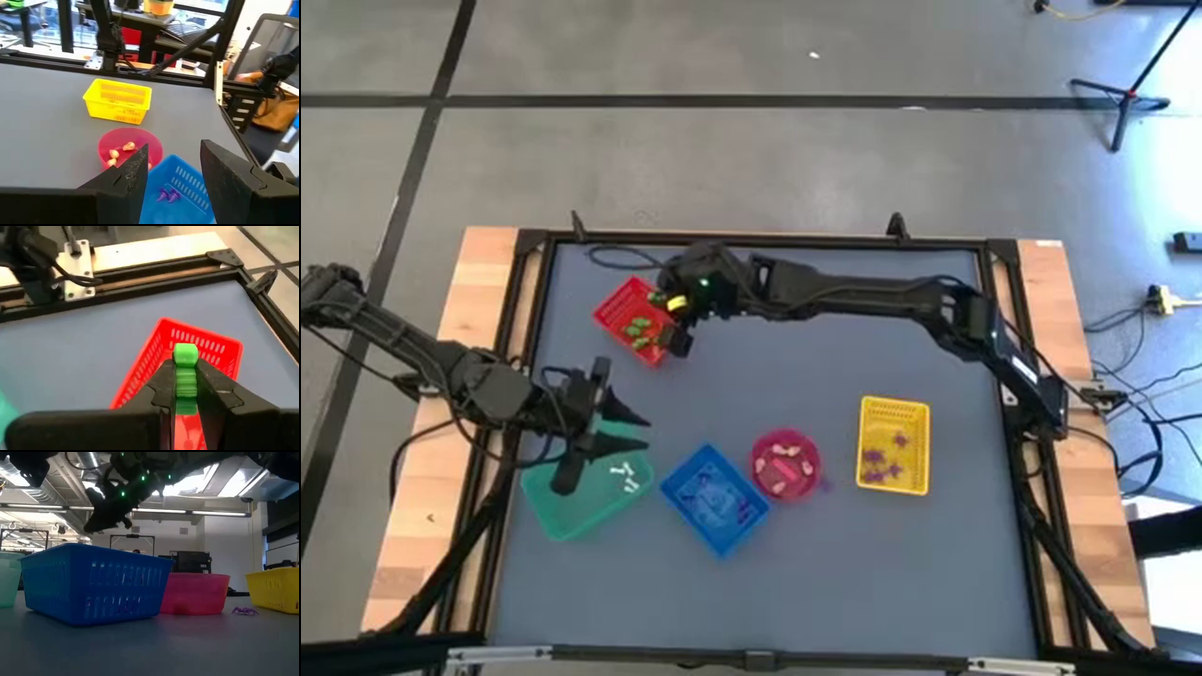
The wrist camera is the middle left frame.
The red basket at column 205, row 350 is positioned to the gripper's right.
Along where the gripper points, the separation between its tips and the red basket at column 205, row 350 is 6 in.
